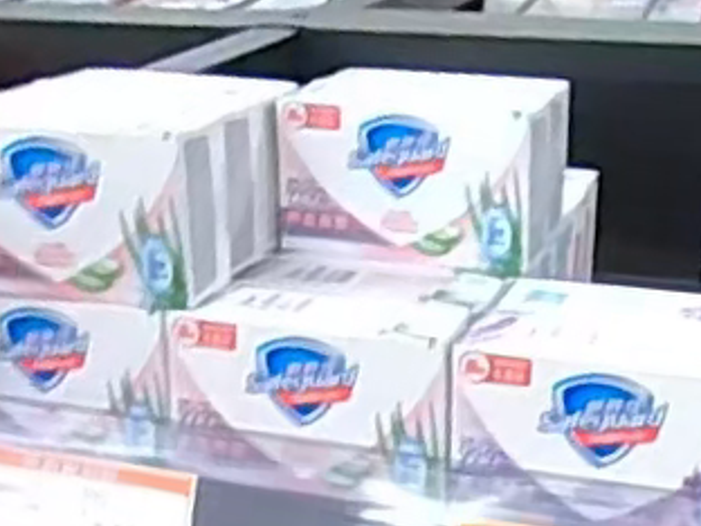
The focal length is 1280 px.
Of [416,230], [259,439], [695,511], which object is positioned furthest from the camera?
[416,230]

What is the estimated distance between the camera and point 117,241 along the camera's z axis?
431mm

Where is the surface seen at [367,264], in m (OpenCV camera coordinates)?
(0.006, 0.000, 0.481)

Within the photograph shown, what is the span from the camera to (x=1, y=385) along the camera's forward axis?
18.32 inches

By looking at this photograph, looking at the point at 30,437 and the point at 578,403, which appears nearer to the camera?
the point at 578,403

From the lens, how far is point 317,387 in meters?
0.421

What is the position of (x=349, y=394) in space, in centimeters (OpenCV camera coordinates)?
(0.0, 4.3, 41.8)

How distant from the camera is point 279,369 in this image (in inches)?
16.67

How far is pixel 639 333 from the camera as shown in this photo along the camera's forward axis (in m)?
0.407

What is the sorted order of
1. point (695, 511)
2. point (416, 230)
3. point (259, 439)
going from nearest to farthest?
point (695, 511)
point (259, 439)
point (416, 230)

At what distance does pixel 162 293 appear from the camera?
430 mm

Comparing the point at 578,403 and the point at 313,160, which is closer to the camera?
the point at 578,403

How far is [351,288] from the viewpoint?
453mm

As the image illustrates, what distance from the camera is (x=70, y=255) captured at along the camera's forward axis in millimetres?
439

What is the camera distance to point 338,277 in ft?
1.536

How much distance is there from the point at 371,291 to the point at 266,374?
51mm

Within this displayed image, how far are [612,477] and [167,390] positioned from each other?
0.154m

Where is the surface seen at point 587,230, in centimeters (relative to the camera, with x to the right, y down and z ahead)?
(11.2, -1.5, 60.0)

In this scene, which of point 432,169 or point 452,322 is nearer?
point 452,322

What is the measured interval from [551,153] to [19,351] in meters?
0.209

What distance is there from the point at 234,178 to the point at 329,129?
1.69 inches

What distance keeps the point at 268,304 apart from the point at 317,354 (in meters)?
0.027

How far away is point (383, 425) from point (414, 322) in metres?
0.035
